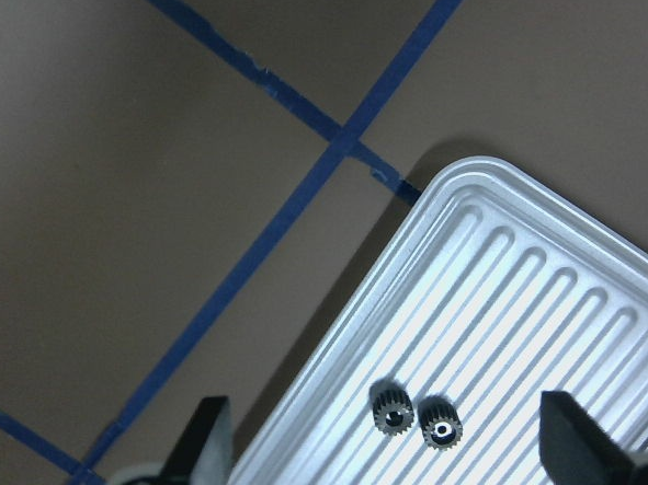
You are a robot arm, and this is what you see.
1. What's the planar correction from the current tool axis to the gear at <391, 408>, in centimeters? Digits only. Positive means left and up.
[-1.3, -5.1]
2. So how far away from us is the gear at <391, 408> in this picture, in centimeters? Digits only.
26.6
